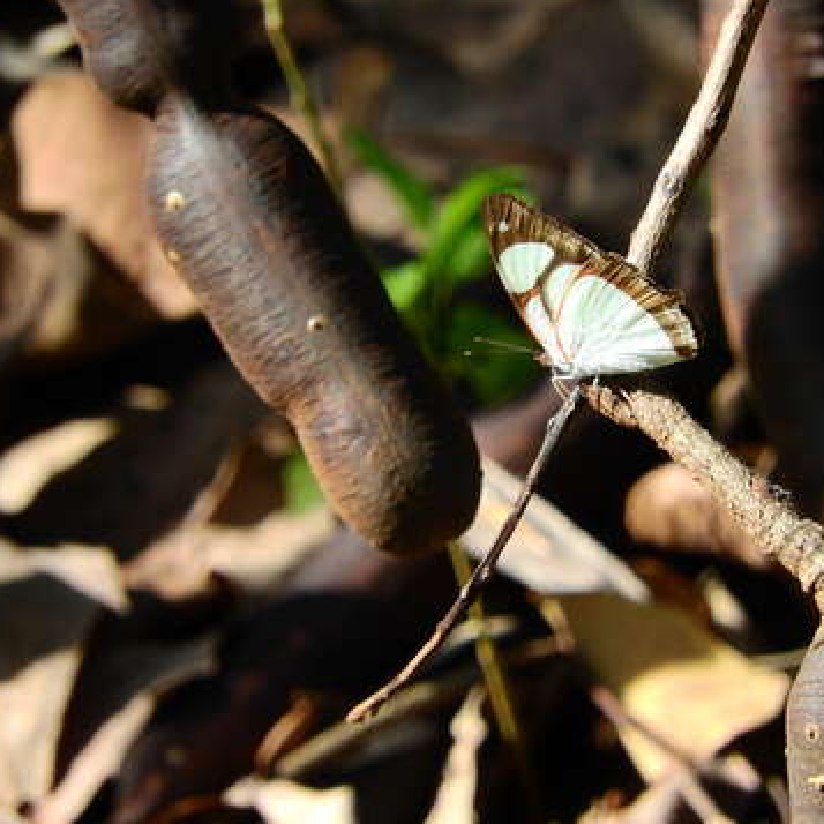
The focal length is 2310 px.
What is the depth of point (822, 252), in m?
0.376
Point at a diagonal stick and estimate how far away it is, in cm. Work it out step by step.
Pixel: (481, 566)
Edge pixels: (358, 721), (580, 388)
Size in pixels = √((580 − 358)² + (721 − 388)²) = 400 px
True size ≈ 5.0 cm
Depth = focal length × true size ÷ size in pixels = 2310 × 5.0 ÷ 400 = 28.9 cm
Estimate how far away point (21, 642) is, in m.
0.406
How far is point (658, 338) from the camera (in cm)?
28.9
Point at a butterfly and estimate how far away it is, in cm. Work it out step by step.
Pixel: (582, 298)
Edge pixels: (485, 222), (672, 363)
Size in pixels = √((672 − 485)² + (363 − 222)²) = 234 px
True size ≈ 3.0 cm
Depth = focal length × true size ÷ size in pixels = 2310 × 3.0 ÷ 234 = 29.6 cm
